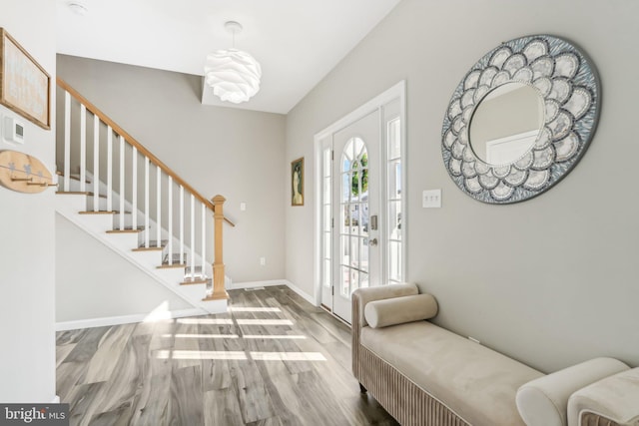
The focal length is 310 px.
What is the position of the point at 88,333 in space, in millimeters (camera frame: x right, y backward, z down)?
(-2181, -2879, 1140)

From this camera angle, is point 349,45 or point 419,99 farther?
point 349,45

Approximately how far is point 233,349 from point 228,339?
231 millimetres

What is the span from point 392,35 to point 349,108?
77 centimetres

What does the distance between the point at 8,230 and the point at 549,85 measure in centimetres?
241

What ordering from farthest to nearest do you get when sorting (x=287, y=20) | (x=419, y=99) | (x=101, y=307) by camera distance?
(x=101, y=307)
(x=287, y=20)
(x=419, y=99)

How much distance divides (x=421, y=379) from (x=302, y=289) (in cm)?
293

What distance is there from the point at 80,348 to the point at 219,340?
1.12m

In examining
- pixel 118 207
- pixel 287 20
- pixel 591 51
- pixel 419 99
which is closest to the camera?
pixel 591 51

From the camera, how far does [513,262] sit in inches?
59.5

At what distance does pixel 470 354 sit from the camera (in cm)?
144

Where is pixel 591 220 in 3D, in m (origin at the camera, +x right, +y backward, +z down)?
(1.09, -1.22, 0.03)

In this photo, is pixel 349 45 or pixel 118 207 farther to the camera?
pixel 118 207

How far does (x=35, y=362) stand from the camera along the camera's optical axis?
58.4 inches

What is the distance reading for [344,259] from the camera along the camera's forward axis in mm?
3197

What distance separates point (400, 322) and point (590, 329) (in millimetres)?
866

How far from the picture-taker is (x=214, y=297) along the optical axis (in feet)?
11.4

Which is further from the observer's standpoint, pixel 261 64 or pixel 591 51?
pixel 261 64

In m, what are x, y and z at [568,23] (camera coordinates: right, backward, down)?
(1.07, -1.30, -0.81)

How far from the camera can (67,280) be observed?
2.98 meters

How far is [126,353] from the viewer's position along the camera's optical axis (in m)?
2.47

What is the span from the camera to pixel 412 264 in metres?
2.17

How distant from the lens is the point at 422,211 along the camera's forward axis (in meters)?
2.09
